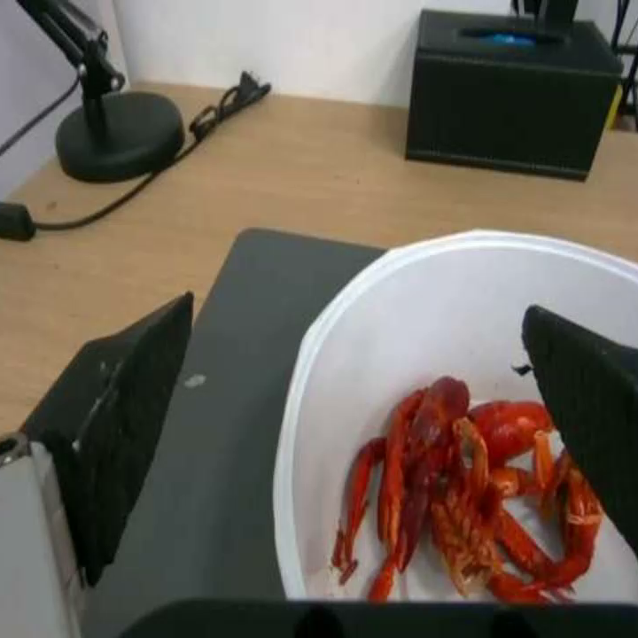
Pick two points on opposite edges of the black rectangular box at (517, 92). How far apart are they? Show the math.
Real size ≈ 20.1 cm
Opposite edges: (412, 80), (611, 104)
Apparent size = √((611 - 412)² + (104 - 80)²) = 200 px
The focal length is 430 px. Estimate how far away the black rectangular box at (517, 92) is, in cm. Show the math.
Distance from the camera = focal length × real size / apparent size = 430 × 20.1 / 200 = 43.2 cm
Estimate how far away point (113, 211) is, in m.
0.448
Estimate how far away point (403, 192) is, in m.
0.465
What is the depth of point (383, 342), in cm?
23.9
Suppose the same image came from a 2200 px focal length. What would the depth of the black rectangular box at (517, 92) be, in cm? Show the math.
Distance from the camera = focal length × real size / apparent size = 2200 × 20.1 / 200 = 221.1 cm
